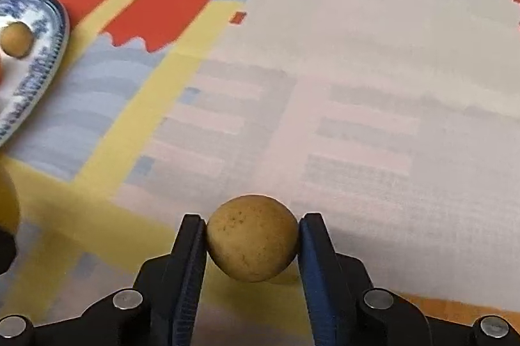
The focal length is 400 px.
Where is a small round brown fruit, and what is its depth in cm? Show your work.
Pixel: (251, 234)
Endpoints: (207, 238), (297, 238)
Span in the image = 297 - 207 = 90 px
Real span ≈ 2.6 cm
Distance from the camera = focal length · real span / span in the image = 400 · 2.6 / 90 = 11.6 cm
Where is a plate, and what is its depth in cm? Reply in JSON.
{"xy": [27, 76], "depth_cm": 21.8}
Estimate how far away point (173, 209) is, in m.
0.16
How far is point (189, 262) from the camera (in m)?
0.10
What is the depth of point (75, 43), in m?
0.25
